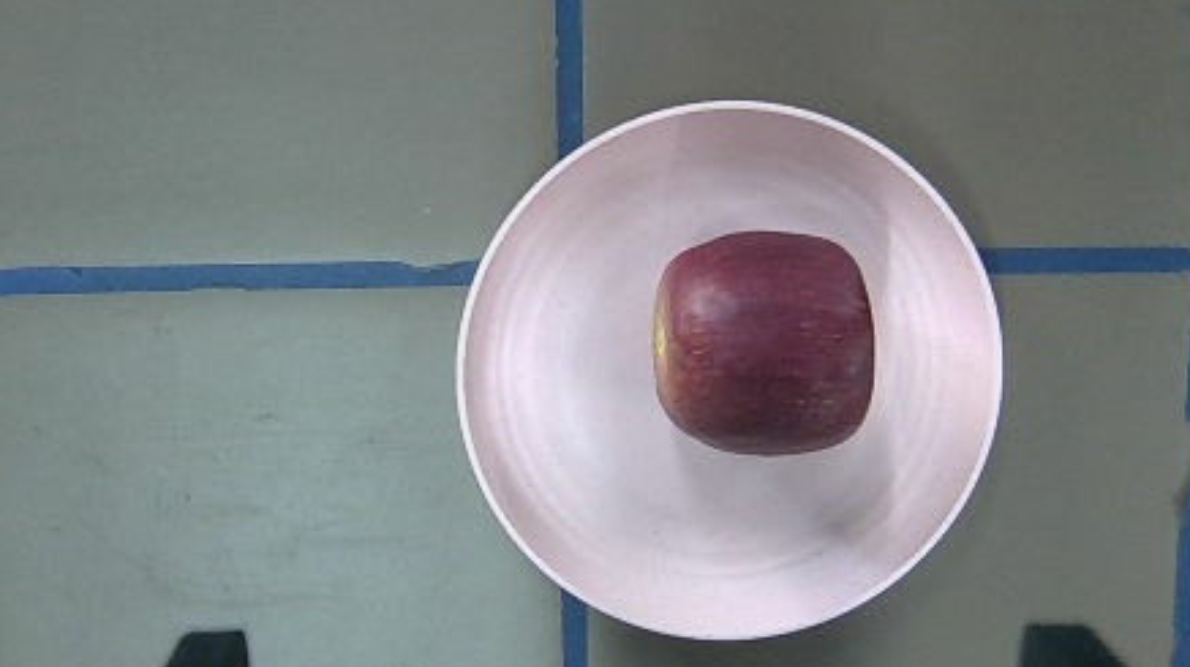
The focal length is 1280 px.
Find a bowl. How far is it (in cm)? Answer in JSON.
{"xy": [690, 540], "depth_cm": 49.2}
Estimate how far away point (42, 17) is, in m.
0.47
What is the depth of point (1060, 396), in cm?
48.8
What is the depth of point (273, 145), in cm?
48.1
